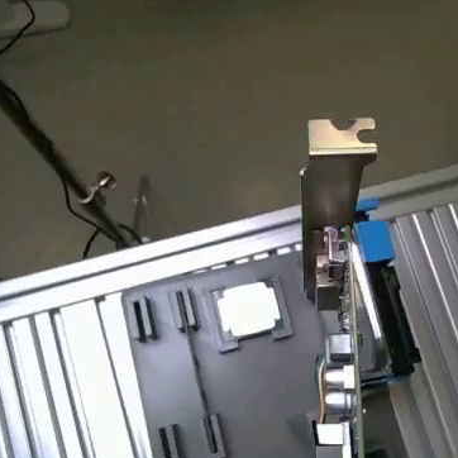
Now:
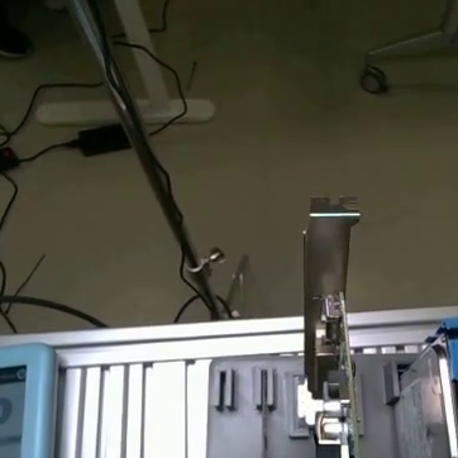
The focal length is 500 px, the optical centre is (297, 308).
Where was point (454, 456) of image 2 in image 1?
[378, 336]
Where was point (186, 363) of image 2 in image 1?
[96, 301]
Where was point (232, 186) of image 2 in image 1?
[110, 101]
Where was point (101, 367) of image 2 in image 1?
[3, 324]
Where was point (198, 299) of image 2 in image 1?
[99, 232]
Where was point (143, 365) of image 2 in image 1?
[49, 312]
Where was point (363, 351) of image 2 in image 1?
[277, 252]
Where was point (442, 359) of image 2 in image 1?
[352, 245]
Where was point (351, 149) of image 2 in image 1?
[232, 39]
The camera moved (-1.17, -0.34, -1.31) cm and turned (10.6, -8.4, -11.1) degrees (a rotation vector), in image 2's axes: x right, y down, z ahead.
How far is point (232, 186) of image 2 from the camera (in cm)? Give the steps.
In image 1: (110, 101)
Lens distortion: small
Without the rotation = (110, 101) rotated by (-10.6, 8.4, 11.1) degrees = (228, 186)
Disparity in x = 228 - 232 = -4 px, too small to triangulate
Estimated depth ≈ 151.8 cm
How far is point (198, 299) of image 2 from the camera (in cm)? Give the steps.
In image 1: (99, 232)
Lens distortion: small
Without the rotation = (99, 232) rotated by (-10.6, 8.4, 11.1) degrees = (190, 298)
Disparity in x = 190 - 198 = -8 px, too small to triangulate
Estimated depth ≈ 138.1 cm
